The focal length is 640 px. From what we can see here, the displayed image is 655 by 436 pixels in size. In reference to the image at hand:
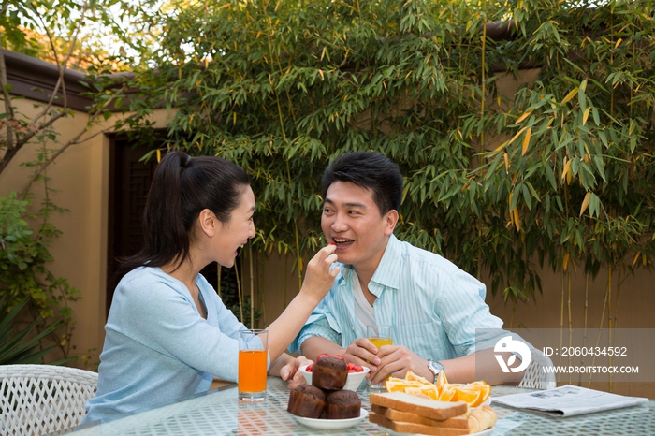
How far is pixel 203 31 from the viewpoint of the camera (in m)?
4.14

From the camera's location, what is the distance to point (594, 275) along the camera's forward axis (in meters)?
3.50

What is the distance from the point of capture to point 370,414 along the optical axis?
48.0 inches

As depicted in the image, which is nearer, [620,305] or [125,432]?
[125,432]

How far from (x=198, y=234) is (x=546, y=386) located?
1.10 metres

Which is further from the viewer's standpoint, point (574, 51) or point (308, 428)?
point (574, 51)

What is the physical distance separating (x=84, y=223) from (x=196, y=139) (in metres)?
1.55

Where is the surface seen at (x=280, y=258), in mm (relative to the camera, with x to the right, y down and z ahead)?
(-337, 291, 4594)

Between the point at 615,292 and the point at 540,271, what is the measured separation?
1.38 ft

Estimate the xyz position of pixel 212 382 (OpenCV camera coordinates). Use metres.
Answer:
(-0.33, 0.47, 1.83)

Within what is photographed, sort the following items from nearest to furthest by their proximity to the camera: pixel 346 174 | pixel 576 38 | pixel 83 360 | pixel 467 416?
pixel 467 416
pixel 346 174
pixel 576 38
pixel 83 360

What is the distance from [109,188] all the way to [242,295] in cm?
155

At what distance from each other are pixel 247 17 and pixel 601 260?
251cm

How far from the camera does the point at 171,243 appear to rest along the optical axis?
1.78 metres

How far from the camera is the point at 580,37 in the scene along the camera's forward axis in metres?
3.45

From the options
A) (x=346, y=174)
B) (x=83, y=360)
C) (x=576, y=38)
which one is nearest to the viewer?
(x=346, y=174)

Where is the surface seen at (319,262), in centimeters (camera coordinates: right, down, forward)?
(-2, 13, 183)

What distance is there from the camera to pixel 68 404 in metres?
1.81

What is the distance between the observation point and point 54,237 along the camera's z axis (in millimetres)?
4879

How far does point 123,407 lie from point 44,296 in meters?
3.21

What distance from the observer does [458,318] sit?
6.59 ft

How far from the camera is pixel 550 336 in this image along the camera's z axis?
12.3 feet

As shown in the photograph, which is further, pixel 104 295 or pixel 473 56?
pixel 104 295
